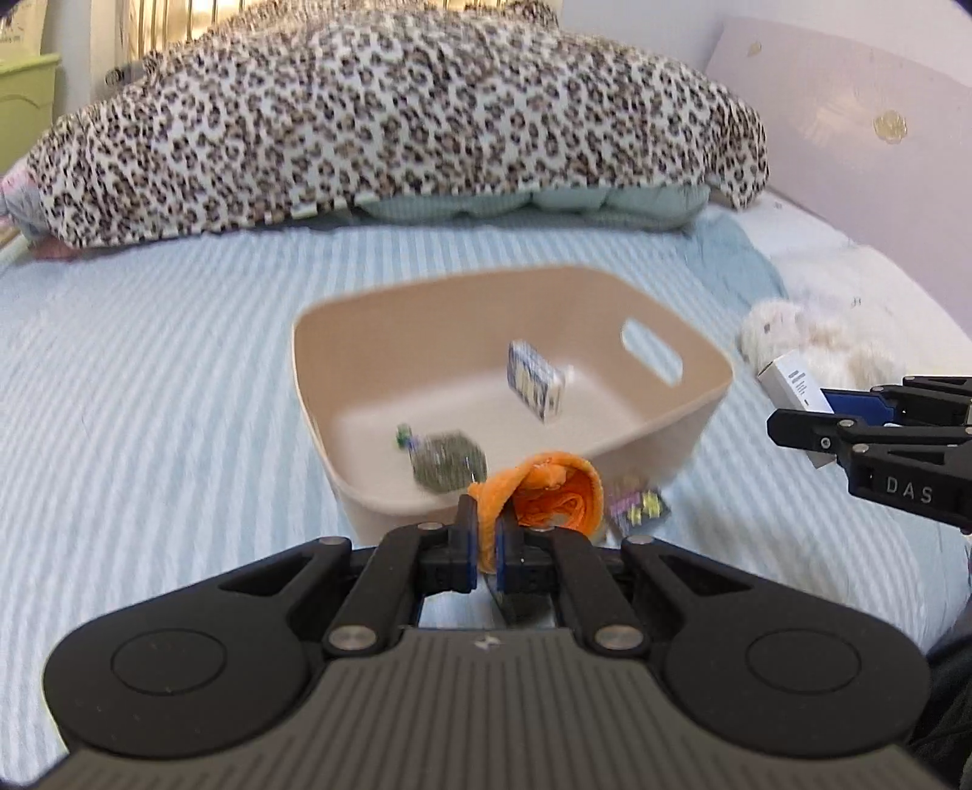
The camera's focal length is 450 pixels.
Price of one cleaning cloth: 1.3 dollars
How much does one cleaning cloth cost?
One cleaning cloth costs 1.3 dollars.
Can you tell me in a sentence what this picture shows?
A black gripper holds a piece of orange cloth near a beige bin on a bed, while another gripper at the right holds a small white box.
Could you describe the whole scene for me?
A beige bin with a cut-out handle sits on a bed with a blue-and-white striped sheet, holding a small box and a grey-green item. A black gripper in front grasps an orange cloth, and a second one at the right holds a white box. Behind the bin is a large heap covered by a leopard-print blanket.
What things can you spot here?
I can see a beige bin, small boxes, an orange cloth, black grippers, a striped sheet, a leopard-print blanket and a fluffy white item.
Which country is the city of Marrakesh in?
Marrakesh is in Morocco.
